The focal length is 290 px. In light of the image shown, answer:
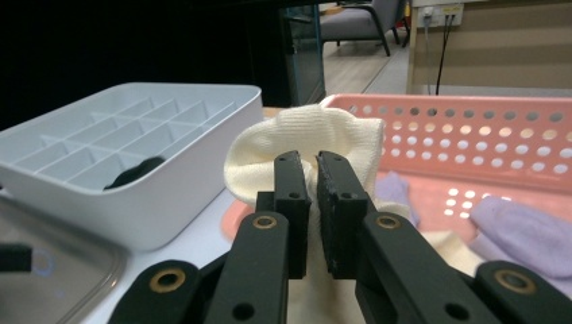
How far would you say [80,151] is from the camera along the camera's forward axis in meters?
0.36

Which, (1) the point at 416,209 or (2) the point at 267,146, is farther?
(1) the point at 416,209

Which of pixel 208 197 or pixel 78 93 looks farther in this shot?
pixel 78 93

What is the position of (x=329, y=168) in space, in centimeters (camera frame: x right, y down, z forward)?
(1.4, 0.2, 9.3)

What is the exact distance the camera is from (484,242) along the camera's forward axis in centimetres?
21.7

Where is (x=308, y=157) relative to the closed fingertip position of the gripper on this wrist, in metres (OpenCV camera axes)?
(0.001, -0.009, 0.017)

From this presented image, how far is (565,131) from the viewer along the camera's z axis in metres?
0.24

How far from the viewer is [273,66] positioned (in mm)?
1492

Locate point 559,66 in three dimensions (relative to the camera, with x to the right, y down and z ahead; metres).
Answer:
(1.096, -0.380, 1.167)

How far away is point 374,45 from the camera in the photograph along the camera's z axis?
356.3 cm

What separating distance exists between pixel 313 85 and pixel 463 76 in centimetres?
89.7

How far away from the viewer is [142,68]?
134.5 cm

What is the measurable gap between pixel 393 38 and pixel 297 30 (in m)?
2.38

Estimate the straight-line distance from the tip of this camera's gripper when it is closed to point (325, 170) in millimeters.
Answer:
20

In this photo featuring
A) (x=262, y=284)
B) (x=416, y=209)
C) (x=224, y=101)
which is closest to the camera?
(x=262, y=284)

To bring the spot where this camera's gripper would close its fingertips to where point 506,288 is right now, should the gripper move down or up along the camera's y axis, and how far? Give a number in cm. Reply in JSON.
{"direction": "down", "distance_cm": 1.7}

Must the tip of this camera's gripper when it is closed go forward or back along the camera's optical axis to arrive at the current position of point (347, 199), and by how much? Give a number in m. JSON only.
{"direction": "back", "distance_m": 0.036}

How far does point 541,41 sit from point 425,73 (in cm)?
42.5

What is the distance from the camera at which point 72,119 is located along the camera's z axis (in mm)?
453

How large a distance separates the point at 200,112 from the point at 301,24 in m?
1.40

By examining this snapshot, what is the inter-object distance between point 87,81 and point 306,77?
45.95 inches

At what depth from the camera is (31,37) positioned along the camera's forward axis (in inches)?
36.97

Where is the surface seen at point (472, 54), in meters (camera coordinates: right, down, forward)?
(0.825, -0.471, 1.278)

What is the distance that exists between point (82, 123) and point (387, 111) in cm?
45.7

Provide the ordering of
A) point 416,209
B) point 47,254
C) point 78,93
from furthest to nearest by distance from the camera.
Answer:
point 78,93, point 47,254, point 416,209

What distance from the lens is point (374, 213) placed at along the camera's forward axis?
0.248 ft
